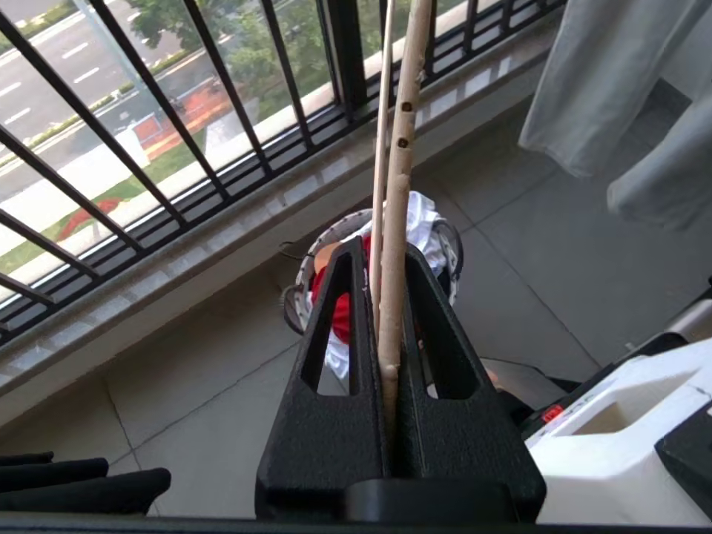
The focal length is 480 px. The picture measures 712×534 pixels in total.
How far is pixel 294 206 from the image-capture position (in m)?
1.32

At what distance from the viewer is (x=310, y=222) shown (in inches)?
57.27

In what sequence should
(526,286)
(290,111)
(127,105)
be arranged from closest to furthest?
(127,105) → (290,111) → (526,286)

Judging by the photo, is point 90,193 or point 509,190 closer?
point 90,193

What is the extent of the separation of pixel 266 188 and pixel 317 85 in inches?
11.85

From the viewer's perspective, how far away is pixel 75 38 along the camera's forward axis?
2.531 ft

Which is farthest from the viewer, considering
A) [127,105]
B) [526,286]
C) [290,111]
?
[526,286]

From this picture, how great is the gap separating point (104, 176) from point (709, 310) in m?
1.07

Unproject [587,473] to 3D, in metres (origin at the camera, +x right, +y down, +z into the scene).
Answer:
(0.119, 0.107, 0.254)

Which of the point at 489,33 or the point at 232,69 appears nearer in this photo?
the point at 232,69

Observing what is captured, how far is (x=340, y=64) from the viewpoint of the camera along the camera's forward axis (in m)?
1.17

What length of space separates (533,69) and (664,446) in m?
1.46

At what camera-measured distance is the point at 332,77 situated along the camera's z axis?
1.22 meters

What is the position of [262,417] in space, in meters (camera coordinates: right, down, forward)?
(-0.270, 0.435, 1.393)

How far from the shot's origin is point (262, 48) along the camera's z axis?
3.324 feet

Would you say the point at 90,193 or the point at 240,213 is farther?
the point at 240,213

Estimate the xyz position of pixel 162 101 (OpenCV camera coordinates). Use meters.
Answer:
(-0.379, -0.325, 0.939)

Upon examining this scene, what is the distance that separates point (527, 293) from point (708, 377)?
1.24m

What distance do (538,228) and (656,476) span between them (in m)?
1.39

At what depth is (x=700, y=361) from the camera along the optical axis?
0.31m

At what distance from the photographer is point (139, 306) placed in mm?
1261

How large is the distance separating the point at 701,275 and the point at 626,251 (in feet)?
0.67

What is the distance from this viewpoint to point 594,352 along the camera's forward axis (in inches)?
54.65
